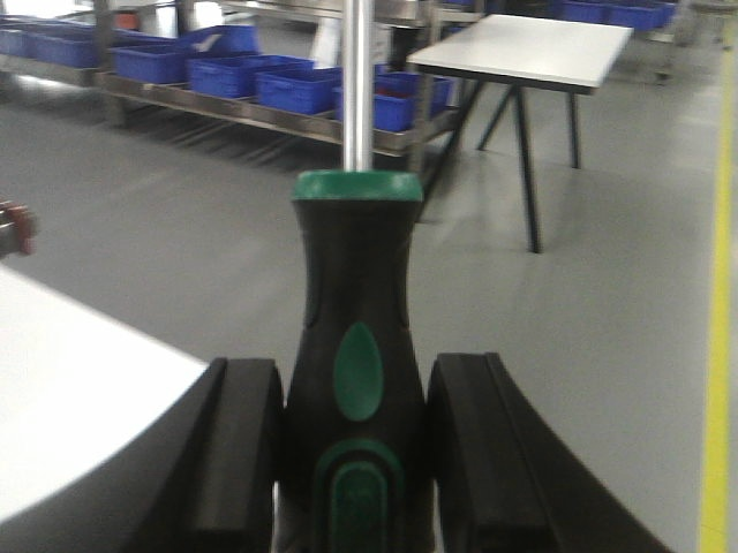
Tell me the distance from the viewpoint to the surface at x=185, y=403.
around 9.0 cm
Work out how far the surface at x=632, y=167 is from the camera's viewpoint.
around 316.5 cm
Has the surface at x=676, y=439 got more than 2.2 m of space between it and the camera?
nope
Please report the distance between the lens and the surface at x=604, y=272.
around 224.3 cm
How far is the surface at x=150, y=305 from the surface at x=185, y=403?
around 204.2 cm
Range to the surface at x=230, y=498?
around 7.4 cm
